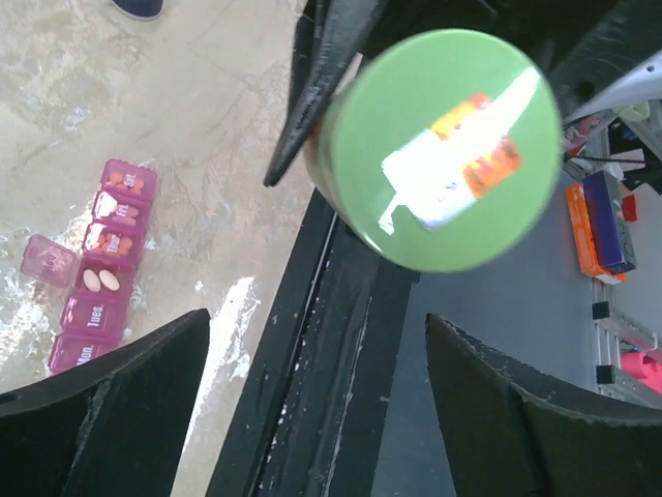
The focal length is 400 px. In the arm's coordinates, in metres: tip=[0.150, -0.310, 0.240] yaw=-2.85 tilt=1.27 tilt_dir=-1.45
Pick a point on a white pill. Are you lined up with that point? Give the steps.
White pill: at (109, 280)
Where the gripper would land, going straight down: (315, 318)
Gap right in the image ≈ -0.069 m
Gap up in the image ≈ 0.065 m
Image right, in the arm's axes = (cos(yaw), sin(yaw)) = (cos(-2.85), sin(-2.85)) = (-0.958, -0.287)
Image up, in the arm's axes = (-sin(yaw), cos(yaw)) = (0.287, -0.958)
Move = gap right * image right + gap up * image up = -0.069 * (-0.958, -0.287) + 0.065 * (0.287, -0.958) = (0.085, -0.042) m
Goal = tip + move = (0.150, -0.310) + (0.085, -0.042) = (0.235, -0.352) m
Distance to move = sqrt(0.085^2 + (-0.042)^2) = 0.095 m
Lined up (within 0.02 m)? 0.095 >= 0.02, so no
